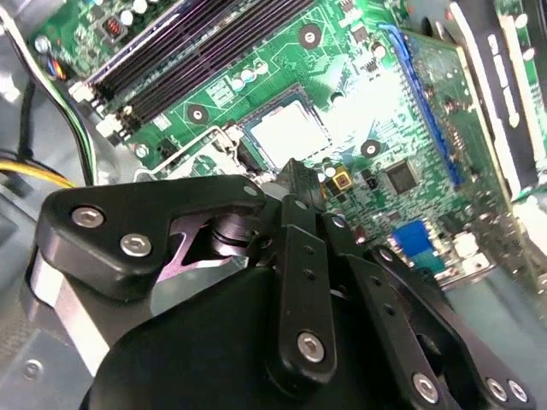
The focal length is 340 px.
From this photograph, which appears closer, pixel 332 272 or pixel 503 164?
pixel 332 272

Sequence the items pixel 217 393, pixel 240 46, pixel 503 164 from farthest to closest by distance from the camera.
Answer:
pixel 240 46
pixel 503 164
pixel 217 393

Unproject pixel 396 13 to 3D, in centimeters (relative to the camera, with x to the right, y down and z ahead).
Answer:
(6.2, -9.5, 16.8)

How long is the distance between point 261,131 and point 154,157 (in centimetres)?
7.0

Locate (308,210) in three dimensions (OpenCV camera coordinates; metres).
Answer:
(0.013, 0.003, 0.122)

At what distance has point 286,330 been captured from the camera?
6.4cm

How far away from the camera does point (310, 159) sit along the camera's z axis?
0.21 meters

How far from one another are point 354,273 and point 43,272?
0.08 m

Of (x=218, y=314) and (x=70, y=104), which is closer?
(x=218, y=314)

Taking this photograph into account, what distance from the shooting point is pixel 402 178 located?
0.22 m

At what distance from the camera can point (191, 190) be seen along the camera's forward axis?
9.8cm

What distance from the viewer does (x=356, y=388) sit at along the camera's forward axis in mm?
67

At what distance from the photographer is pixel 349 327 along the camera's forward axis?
0.08 metres

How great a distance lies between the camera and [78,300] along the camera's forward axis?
2.61 inches

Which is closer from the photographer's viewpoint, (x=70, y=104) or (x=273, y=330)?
(x=273, y=330)

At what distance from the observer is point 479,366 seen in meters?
0.09

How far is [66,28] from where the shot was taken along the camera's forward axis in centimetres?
17.2

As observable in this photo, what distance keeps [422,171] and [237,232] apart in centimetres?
15.2

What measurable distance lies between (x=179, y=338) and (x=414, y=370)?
0.05 meters

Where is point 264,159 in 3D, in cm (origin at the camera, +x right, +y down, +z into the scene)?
(-0.5, -2.7, 20.8)

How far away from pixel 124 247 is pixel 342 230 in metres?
0.08

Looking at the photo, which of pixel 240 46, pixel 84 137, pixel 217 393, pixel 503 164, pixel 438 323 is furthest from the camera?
pixel 84 137

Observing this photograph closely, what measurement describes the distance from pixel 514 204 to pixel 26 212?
11.92 inches
